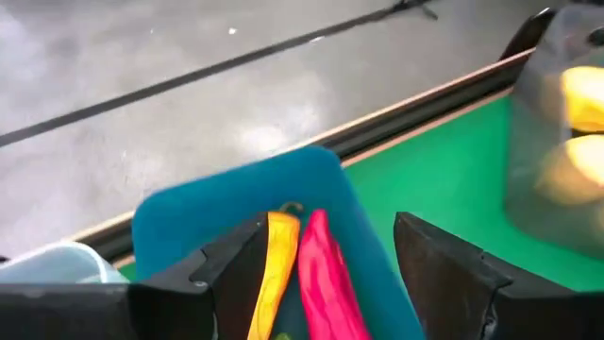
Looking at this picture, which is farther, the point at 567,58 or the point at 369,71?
the point at 369,71

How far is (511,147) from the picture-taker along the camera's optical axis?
0.935 ft

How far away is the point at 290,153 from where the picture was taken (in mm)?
216

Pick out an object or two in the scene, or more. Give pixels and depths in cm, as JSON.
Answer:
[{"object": "red-pink pepper", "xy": [325, 274], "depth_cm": 18.4}, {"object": "blue basket", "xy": [189, 212], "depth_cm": 22.0}]

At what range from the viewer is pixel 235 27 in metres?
1.65

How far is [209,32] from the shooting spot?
1627 millimetres

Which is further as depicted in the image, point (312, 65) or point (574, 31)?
point (312, 65)

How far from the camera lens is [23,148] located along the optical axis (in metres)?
1.23

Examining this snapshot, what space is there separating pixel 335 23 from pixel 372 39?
0.785 ft

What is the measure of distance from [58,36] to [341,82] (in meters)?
1.55

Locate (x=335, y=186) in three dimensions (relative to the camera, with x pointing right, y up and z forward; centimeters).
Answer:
(2.1, -0.9, 20.5)

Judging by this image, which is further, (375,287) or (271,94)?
(271,94)

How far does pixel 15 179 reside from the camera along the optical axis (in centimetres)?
114.8

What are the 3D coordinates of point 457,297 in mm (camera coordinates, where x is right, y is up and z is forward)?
(36, -29, 71)

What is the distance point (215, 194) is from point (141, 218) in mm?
53

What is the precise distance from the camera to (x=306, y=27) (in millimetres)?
1635

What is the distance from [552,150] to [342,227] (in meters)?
0.18

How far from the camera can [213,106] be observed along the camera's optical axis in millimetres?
1328
